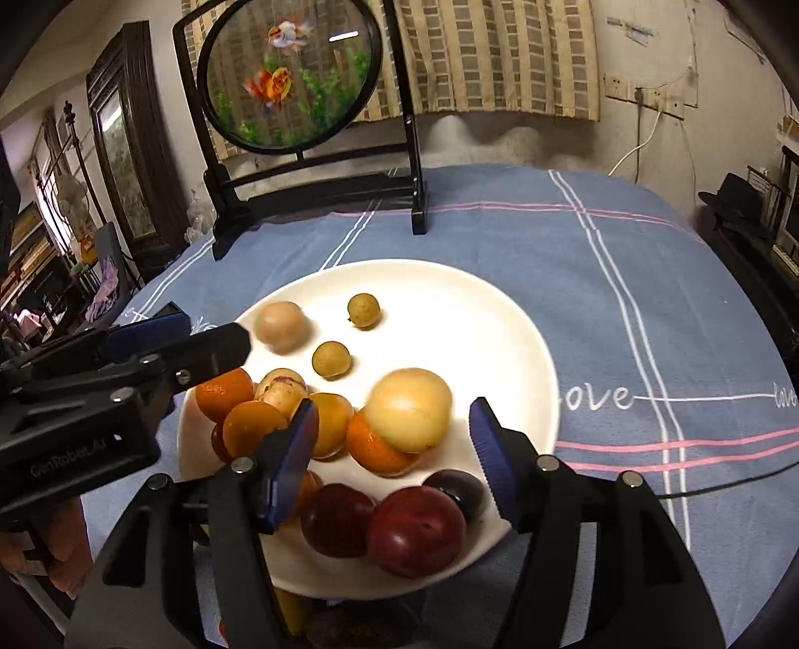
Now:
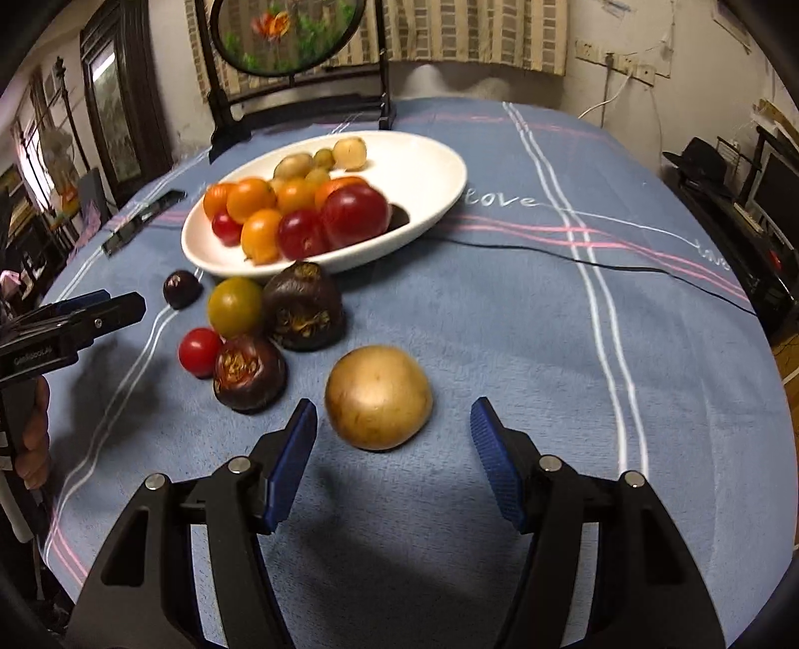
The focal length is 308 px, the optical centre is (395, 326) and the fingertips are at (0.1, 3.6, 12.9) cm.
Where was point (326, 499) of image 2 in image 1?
out of view
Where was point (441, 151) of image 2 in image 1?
[511, 311]
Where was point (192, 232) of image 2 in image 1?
[187, 434]
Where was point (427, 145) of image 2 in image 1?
[490, 296]
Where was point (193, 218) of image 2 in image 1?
[187, 413]
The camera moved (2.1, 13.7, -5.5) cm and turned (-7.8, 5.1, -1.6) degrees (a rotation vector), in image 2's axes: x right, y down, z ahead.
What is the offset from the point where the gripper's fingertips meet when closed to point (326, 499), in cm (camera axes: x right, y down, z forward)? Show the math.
In image 1: out of view, so can't triangulate
Depth: about 11.3 cm
Right of the camera: about -2.9 cm
Down from the camera: about 7.3 cm
From the fingertips = (right, down, depth) - fingertips = (-2.9, 7.3, 11.3) - (0.1, 3.6, 12.9) = (-3.0, 3.7, -1.6) cm
If I closed now, would that point be between the fingertips? no
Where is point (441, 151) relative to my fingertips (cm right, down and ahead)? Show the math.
In image 1: (511, 311)
Lens distortion: too large to triangulate
Depth: about 25.7 cm
Right of the camera: about 4.4 cm
Down from the camera: about -16.6 cm
From the fingertips = (right, down, depth) - fingertips = (4.4, -16.6, 25.7) - (0.1, 3.6, 12.9) = (4.3, -20.2, 12.8) cm
If I closed now, would that point be between the fingertips? no
